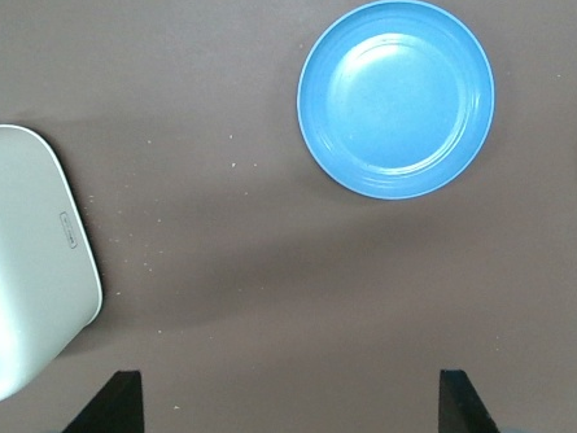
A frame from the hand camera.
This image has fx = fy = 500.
Q: Poking the blue plate at pixel (396,81) so it moves toward the image's vertical centre line: right or left side?
(a) left
(b) right
A: b
Q: If every pixel's x were replaced by width minus x, which side would the toaster land on, left or right?
(a) right
(b) left
A: a
Q: Mirror this picture across its horizontal midline: is the toaster now left or right of centre?
(a) left
(b) right
A: a
